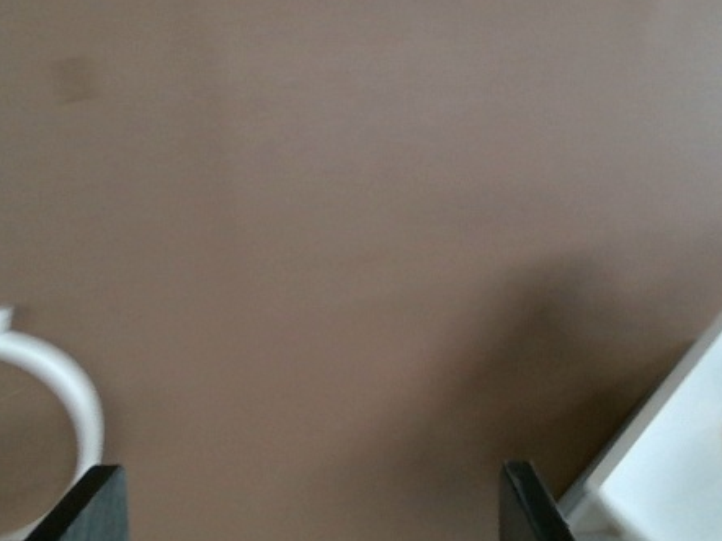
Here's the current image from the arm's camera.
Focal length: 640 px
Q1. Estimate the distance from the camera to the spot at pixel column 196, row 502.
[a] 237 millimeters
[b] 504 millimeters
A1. b

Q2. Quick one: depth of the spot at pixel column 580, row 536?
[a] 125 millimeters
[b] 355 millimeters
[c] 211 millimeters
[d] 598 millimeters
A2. d

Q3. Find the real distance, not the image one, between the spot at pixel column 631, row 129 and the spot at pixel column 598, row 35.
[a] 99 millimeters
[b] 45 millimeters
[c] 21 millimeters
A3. a

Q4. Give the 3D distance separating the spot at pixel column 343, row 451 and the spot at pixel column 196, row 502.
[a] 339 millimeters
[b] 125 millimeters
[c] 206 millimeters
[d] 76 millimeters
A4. b

